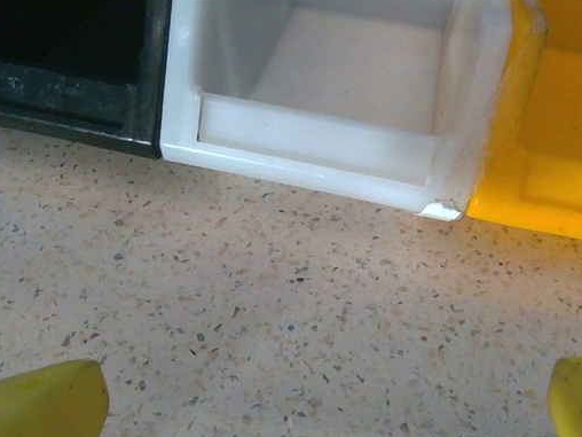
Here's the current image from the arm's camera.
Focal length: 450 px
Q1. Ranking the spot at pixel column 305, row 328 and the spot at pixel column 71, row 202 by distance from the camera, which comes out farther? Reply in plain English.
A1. The spot at pixel column 71, row 202 is the farther one.

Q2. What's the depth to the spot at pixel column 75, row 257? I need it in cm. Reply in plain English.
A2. Somewhere near 18.7 centimetres.

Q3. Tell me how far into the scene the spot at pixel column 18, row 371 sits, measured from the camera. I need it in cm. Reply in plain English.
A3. Close to 16.0 centimetres.

